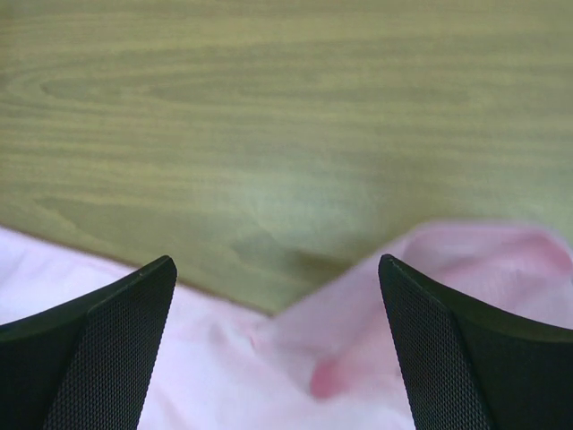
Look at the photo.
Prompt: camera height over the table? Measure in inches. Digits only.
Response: 7.7

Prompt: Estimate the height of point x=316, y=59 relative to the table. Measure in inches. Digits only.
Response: 0.0

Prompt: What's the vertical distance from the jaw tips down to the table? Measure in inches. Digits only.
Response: 2.3

